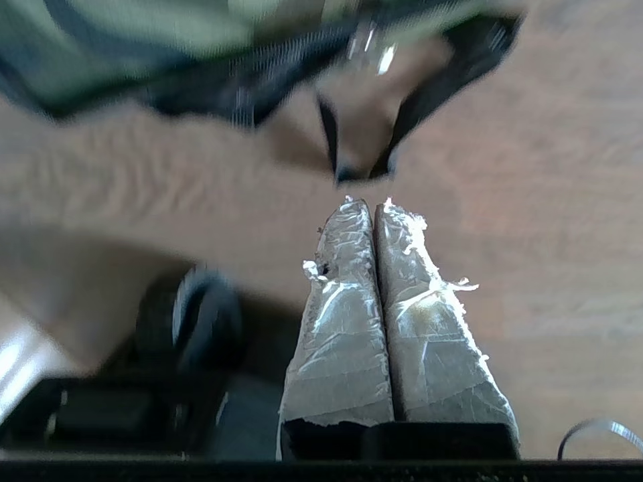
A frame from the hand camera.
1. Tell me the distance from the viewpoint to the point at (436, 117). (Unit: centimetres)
Its depth is about 37.5 centimetres.
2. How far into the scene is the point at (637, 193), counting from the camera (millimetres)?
The camera is 386 millimetres from the point at (637, 193).
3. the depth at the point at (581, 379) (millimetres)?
I'd say 594 millimetres.
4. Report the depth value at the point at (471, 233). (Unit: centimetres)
About 45.3 centimetres from the camera.
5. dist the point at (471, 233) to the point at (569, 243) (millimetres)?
It comes to 99 millimetres.
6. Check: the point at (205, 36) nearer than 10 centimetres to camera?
no
